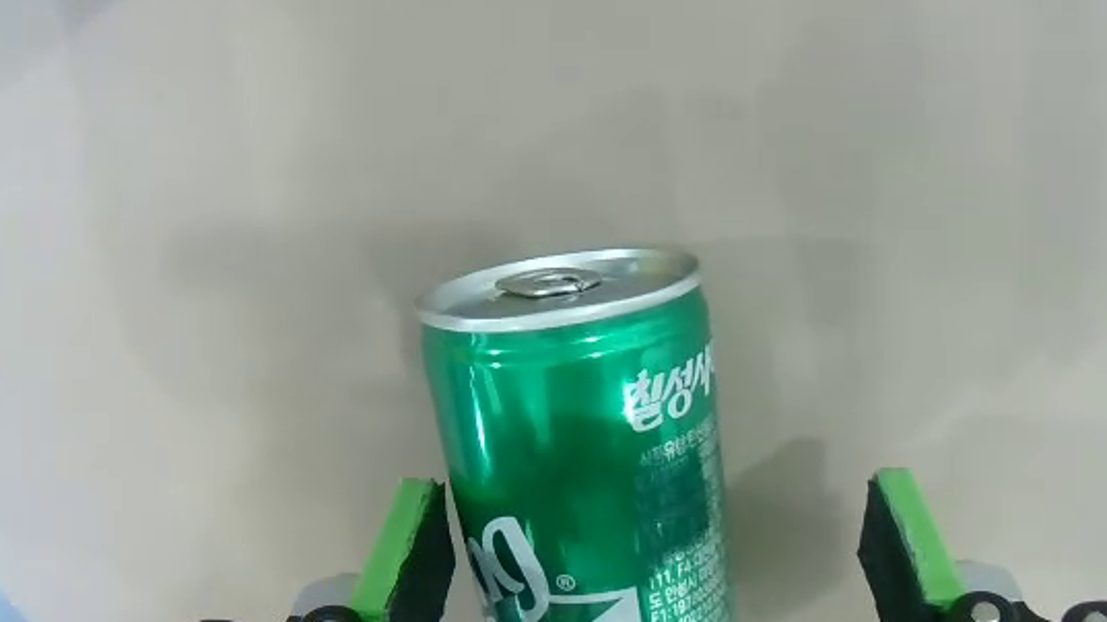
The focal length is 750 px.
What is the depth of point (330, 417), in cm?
16.6
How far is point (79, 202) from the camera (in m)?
0.160
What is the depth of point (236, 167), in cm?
15.4
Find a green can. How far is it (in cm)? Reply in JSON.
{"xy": [572, 377], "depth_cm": 11.2}
